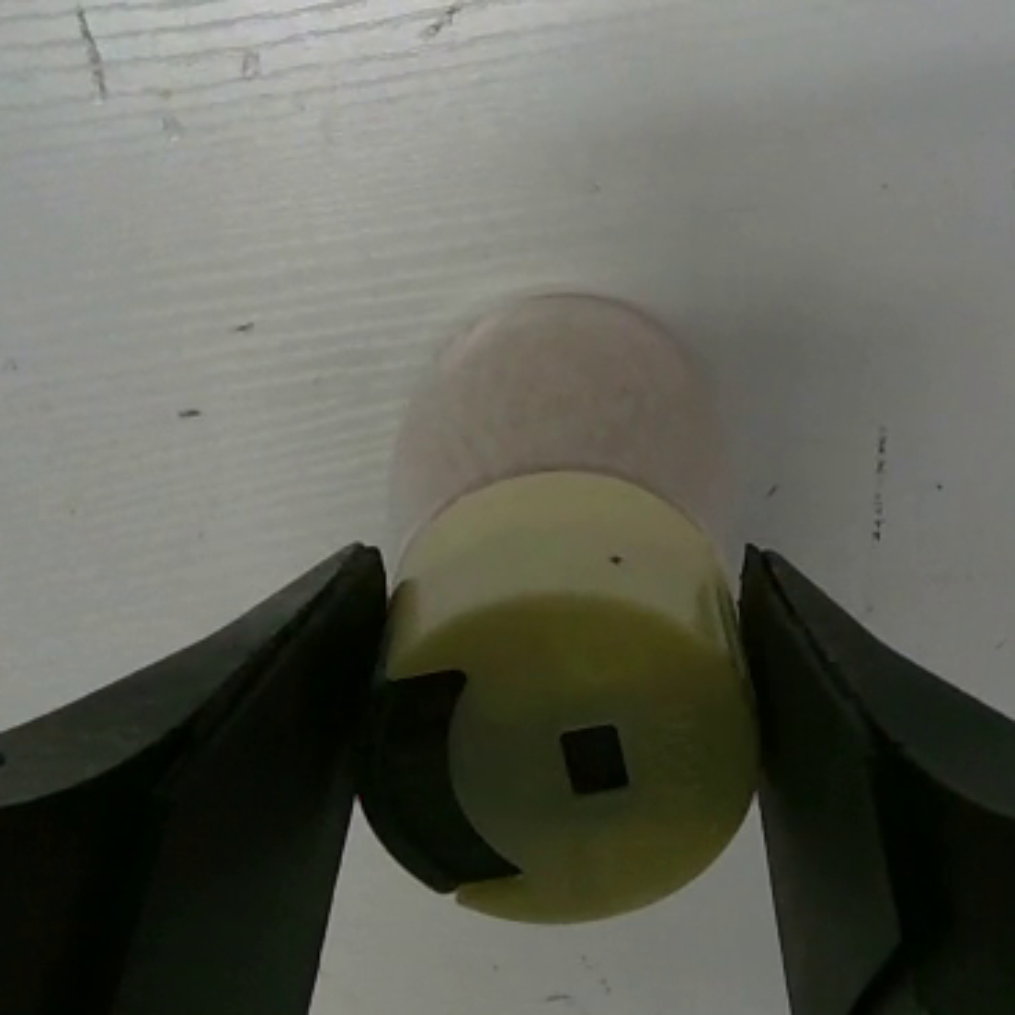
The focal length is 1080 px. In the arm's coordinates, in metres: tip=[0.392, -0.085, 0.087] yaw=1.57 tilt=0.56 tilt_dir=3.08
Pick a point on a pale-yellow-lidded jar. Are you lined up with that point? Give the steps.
Pale-yellow-lidded jar: pixel (561, 768)
Spot straight below the gripper: (561, 572)
Error right in the image ≈ 0.001 m
Error up in the image ≈ -0.010 m
Image right, in the arm's axes = (cos(yaw), sin(yaw)) = (cos(1.57), sin(1.57)) = (0.001, 1.000)
Image up, in the arm's axes = (-sin(yaw), cos(yaw)) = (-1.000, 0.001)
Move = error right × image right + error up × image up = 0.001 × (0.001, 1.000) + (-0.010) × (-1.000, 0.001) = (0.010, 0.001) m
Goal = tip + move = (0.392, -0.085) + (0.010, 0.001) = (0.402, -0.084) m
Length of the move = √(0.010² + 0.001²) = 0.010 m
Lined up (within 0.02 m)? 0.010 < 0.02, so yes
